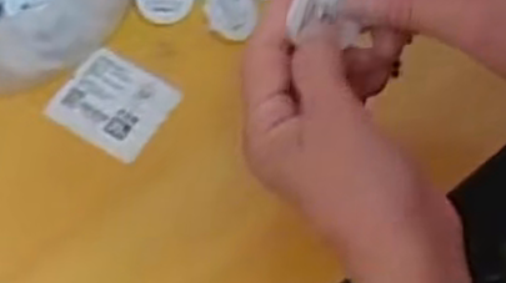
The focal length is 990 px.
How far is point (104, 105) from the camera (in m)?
0.531
